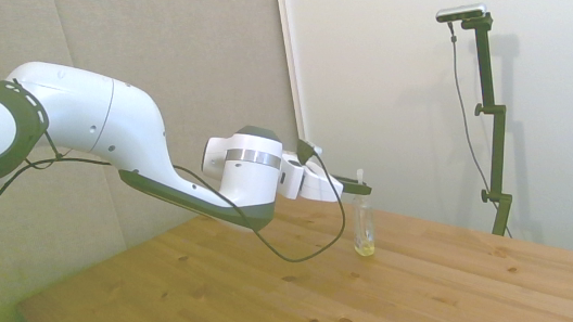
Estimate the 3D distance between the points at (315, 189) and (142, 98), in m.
0.357
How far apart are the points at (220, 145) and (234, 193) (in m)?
0.112
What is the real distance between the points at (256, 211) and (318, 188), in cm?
13.9
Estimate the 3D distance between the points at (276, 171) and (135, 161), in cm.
24.0
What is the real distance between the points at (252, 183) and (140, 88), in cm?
23.9
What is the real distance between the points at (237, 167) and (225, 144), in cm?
6.6
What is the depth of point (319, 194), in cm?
79.6
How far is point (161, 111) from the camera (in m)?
0.567
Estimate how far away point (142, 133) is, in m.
0.550
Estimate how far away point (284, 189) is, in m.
0.805
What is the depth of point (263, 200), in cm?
71.1
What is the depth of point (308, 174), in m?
0.796
